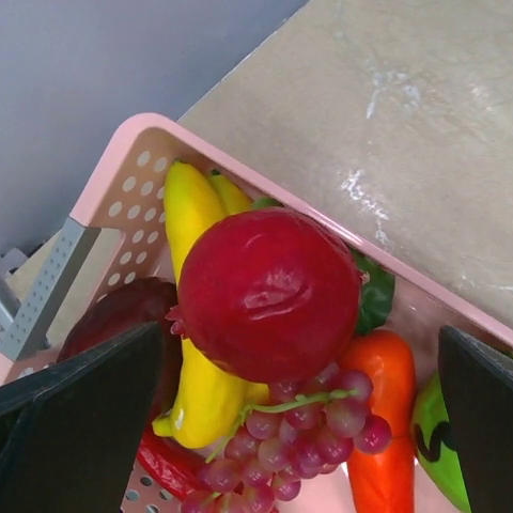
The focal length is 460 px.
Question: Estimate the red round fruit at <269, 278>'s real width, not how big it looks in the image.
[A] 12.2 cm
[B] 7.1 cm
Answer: B

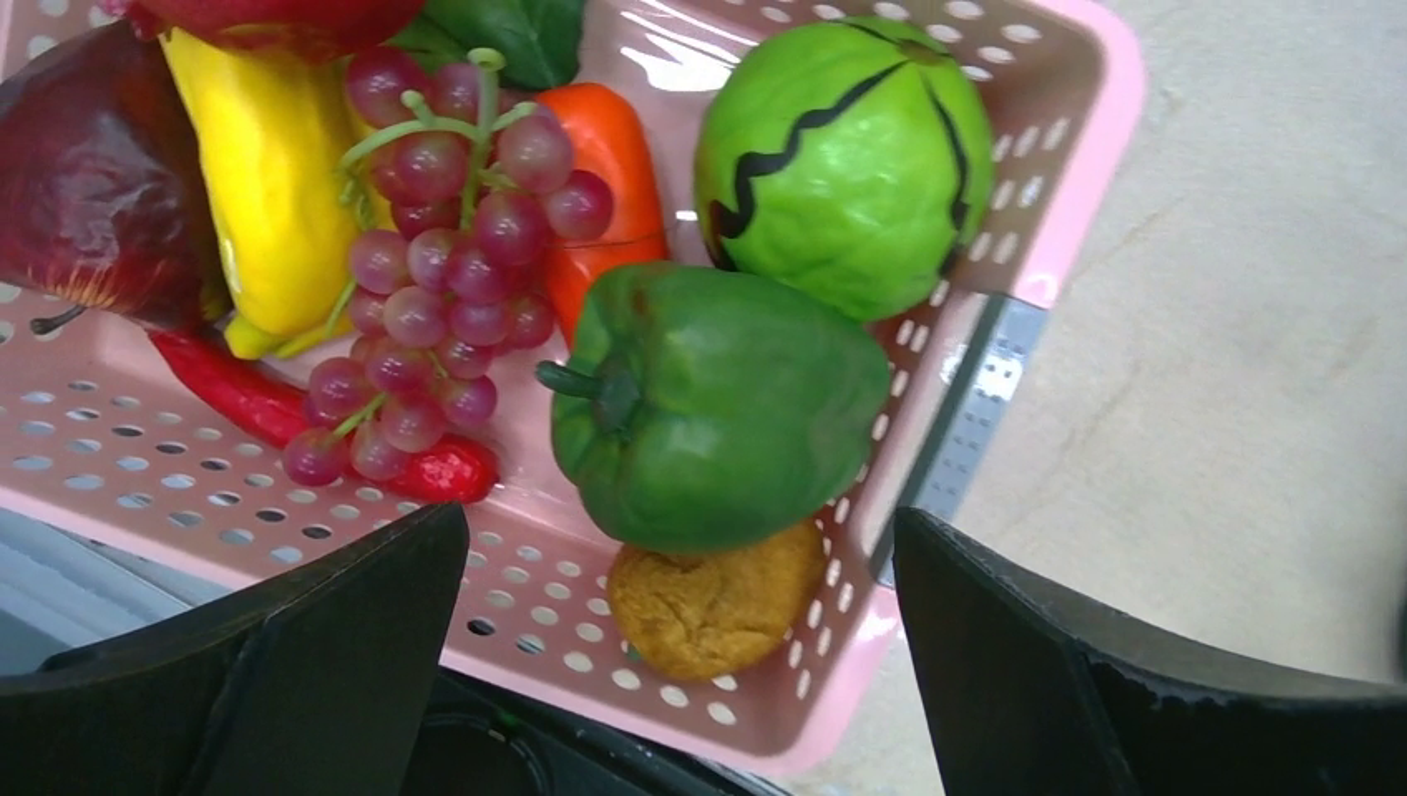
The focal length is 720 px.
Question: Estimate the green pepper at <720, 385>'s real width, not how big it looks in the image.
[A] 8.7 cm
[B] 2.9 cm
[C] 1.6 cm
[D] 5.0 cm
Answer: A

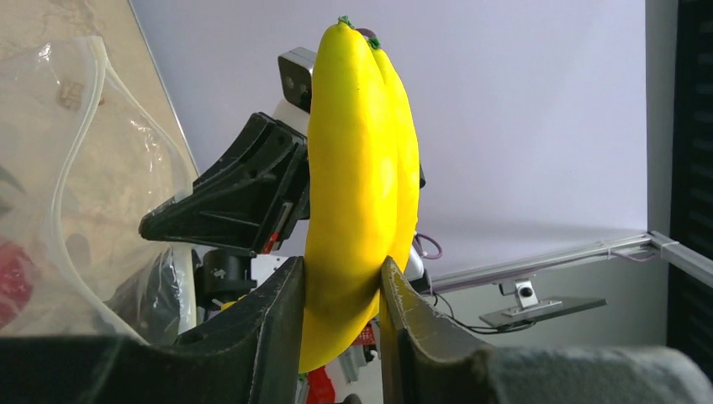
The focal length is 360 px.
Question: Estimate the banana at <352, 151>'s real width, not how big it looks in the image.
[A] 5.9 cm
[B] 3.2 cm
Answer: B

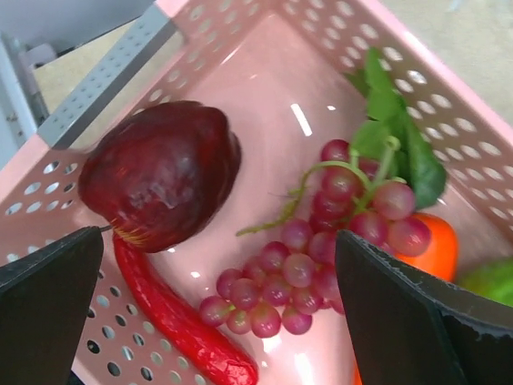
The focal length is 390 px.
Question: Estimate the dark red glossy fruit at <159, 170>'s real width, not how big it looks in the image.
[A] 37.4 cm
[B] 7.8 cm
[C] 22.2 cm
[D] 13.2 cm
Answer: B

